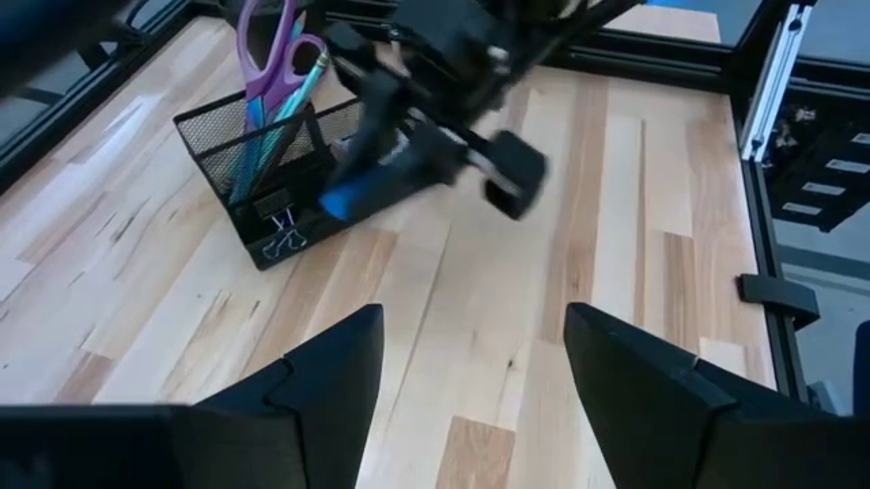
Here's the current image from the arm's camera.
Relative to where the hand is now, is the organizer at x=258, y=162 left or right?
Left
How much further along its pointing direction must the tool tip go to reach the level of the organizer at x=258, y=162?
0.27 m
